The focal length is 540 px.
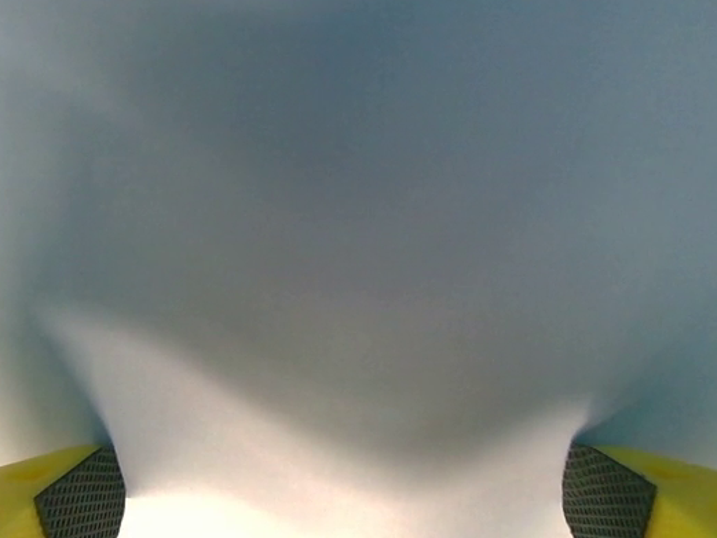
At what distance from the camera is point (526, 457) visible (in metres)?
0.090

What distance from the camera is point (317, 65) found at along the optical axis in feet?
0.204

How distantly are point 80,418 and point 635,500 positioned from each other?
0.084m

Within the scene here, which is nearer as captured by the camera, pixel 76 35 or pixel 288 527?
pixel 76 35

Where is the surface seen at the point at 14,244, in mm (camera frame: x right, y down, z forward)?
(-47, -3, 71)

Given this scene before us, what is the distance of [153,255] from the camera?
0.072 meters

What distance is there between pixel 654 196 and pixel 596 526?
51 millimetres

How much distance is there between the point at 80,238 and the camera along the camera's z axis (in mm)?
71

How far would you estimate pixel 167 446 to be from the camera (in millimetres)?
88

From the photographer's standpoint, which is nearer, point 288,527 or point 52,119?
point 52,119

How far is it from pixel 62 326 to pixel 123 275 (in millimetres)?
14

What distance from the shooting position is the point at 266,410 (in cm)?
8.5

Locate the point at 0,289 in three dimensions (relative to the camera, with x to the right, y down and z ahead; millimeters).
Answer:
(-51, 3, 74)

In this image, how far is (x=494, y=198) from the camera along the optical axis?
70 mm

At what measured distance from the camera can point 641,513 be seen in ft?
0.237

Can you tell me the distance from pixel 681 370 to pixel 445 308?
38mm

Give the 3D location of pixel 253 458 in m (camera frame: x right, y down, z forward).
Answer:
(-0.018, 0.032, 0.089)

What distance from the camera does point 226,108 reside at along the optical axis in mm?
64

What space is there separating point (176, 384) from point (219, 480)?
0.83 inches

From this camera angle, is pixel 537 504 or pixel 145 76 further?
pixel 537 504

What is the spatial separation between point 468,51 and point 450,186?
0.63 inches
